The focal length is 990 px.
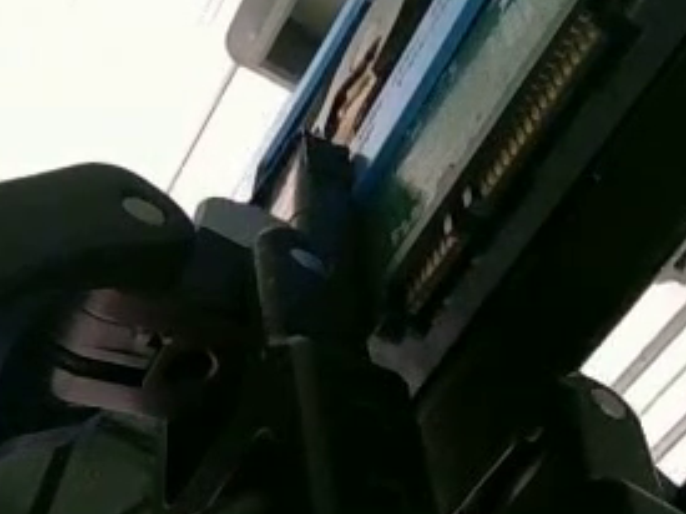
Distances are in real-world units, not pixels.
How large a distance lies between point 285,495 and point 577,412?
49 millimetres

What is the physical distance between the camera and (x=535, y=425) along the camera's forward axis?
0.405 feet

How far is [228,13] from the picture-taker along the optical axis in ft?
1.227

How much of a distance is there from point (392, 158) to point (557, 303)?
0.135ft

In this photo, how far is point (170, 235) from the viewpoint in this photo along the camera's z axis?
108mm

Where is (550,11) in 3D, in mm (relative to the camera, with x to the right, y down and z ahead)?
(24, -29, 118)

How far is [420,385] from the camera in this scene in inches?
4.90

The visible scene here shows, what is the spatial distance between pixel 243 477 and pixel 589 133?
53mm

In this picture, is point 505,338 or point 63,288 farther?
point 505,338

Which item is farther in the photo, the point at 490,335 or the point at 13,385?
the point at 490,335

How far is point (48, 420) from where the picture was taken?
104 millimetres

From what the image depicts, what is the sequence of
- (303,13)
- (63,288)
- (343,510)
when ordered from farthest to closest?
(303,13), (63,288), (343,510)

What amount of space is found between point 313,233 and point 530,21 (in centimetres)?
3.9

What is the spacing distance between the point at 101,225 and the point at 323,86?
0.117 m

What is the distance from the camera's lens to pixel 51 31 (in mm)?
379

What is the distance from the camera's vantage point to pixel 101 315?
10.5cm

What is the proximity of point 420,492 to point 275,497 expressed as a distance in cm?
1.3

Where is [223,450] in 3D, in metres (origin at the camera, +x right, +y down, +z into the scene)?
(-0.012, 0.020, 0.102)

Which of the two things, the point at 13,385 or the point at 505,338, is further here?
the point at 505,338

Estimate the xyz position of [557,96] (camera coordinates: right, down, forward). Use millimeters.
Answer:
(24, -18, 111)

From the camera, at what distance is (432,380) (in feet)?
0.408

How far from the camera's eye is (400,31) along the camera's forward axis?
17.9cm

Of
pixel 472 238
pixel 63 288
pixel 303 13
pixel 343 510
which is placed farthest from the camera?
pixel 303 13
